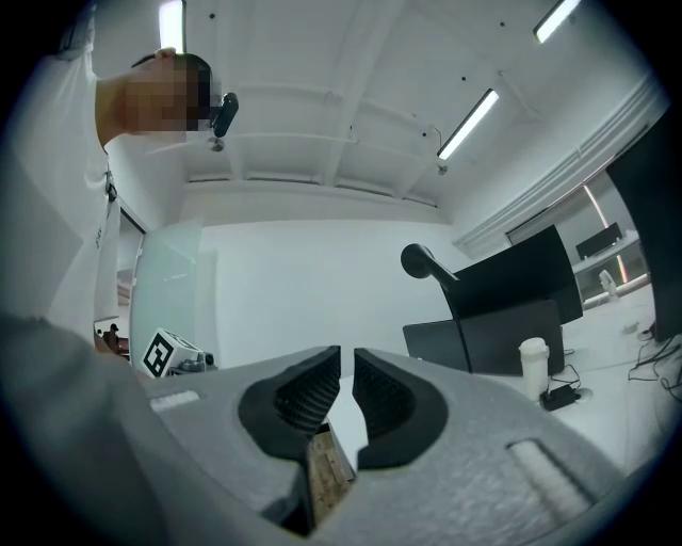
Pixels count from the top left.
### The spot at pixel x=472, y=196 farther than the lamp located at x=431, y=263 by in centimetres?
Approximately 205 cm

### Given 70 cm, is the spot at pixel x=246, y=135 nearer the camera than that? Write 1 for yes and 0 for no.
0

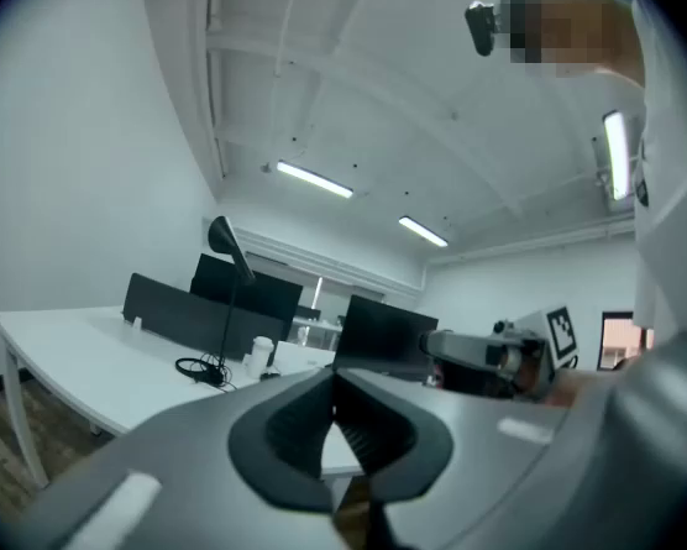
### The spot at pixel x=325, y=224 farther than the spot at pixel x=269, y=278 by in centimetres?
Approximately 297 cm

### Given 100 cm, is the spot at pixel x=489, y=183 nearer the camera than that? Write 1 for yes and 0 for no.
0

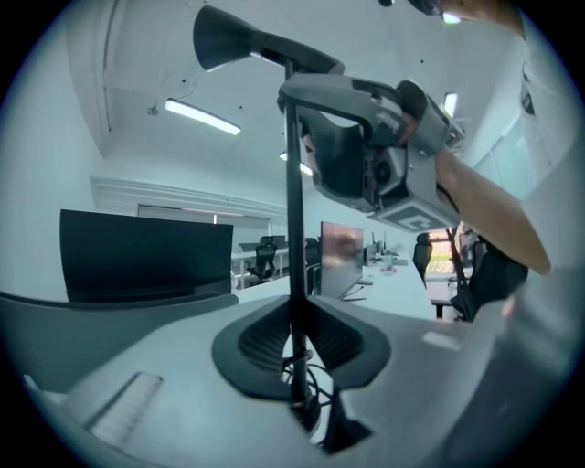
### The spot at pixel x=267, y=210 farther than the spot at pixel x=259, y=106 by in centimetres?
Approximately 211 cm

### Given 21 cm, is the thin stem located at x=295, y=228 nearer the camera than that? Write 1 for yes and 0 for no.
1

